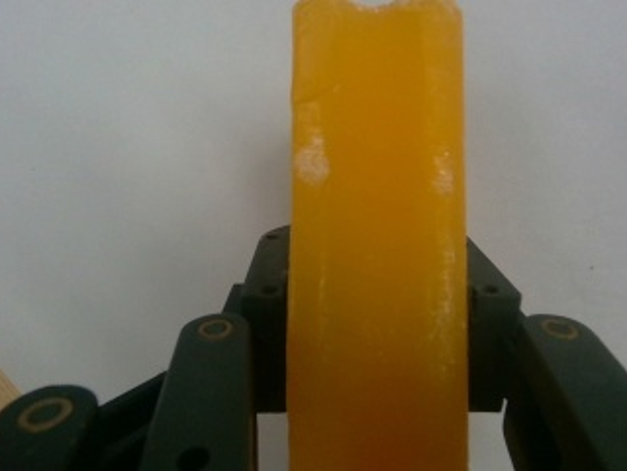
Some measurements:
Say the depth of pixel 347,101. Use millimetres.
around 73 millimetres

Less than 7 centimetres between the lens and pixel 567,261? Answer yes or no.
no

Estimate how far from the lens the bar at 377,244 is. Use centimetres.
around 7.2 centimetres

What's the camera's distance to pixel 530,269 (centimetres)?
around 13.1 centimetres

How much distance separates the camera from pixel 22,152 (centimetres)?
around 13.9 centimetres

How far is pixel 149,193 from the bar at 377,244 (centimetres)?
around 9.2 centimetres

